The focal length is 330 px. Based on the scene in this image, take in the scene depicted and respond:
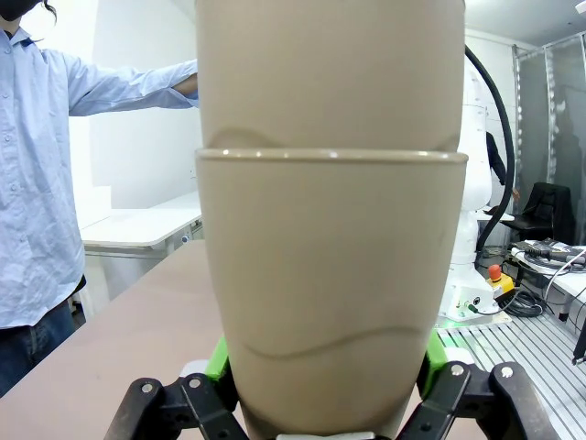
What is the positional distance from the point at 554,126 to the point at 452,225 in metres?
4.182

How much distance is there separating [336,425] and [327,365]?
0.087 ft

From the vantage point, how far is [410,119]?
0.203 feet

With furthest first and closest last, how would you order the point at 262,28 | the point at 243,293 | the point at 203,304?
the point at 203,304 → the point at 243,293 → the point at 262,28

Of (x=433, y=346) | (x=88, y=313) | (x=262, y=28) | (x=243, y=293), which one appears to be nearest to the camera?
(x=262, y=28)

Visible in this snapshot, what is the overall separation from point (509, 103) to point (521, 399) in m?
4.707

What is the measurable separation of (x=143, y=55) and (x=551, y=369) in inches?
110.10

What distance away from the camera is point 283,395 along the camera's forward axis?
8.5 centimetres

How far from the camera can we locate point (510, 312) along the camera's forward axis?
0.783 m

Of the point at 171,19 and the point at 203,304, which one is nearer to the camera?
the point at 203,304

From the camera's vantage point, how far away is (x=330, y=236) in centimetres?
6.7

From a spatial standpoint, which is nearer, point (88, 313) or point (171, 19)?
point (88, 313)

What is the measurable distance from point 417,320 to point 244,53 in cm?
7.5

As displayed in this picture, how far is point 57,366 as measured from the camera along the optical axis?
1.187 ft

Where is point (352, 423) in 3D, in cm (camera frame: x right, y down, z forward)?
(1.8, 6.0, 8.8)

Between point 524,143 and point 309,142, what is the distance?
4735 millimetres

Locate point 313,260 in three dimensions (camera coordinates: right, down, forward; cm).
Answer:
(0.4, 0.7, 6.9)

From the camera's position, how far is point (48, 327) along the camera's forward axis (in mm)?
514

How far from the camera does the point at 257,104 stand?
6.3 cm

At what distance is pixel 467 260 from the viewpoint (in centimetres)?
76.6

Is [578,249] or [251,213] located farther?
[578,249]

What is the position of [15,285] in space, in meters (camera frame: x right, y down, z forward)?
(-0.492, 0.104, 0.431)

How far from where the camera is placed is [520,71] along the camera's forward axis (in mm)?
3389
